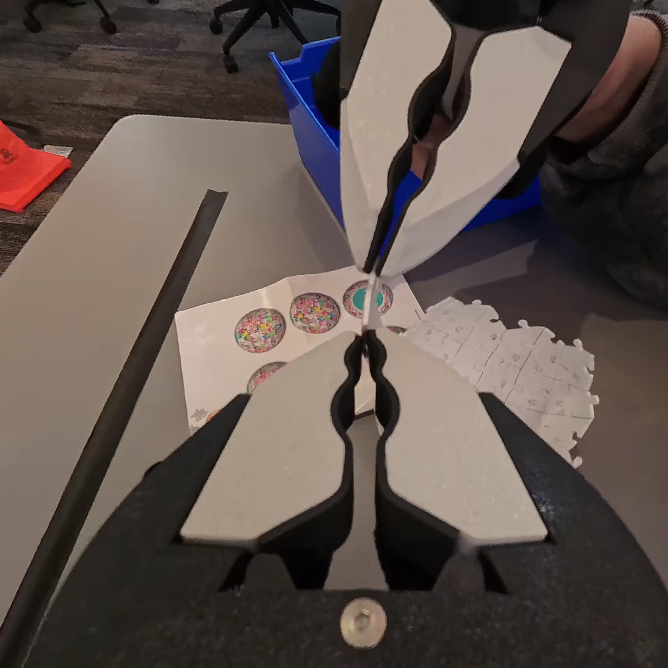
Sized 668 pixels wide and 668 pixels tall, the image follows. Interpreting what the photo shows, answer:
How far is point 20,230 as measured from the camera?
4.787ft

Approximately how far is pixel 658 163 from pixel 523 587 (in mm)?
284

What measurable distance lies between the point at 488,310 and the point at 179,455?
219mm

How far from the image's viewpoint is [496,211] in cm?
37.3

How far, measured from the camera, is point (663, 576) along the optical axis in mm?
210

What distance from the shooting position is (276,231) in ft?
1.330

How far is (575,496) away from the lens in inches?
2.49

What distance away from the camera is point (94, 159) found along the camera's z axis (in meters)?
0.491

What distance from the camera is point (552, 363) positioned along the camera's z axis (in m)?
0.232

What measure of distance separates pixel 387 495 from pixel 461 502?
13 millimetres

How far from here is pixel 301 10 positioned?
2.269 metres

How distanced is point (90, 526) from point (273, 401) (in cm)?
25.5

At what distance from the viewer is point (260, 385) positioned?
100 millimetres

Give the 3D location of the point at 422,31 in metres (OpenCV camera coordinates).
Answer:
(0.030, -0.097, 0.128)

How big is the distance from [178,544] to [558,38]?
0.171 m

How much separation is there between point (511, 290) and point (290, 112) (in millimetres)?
284

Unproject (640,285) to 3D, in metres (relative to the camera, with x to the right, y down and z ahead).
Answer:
(0.263, -0.040, 0.300)

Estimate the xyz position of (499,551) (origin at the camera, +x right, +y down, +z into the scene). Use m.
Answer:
(0.027, 0.036, 0.056)
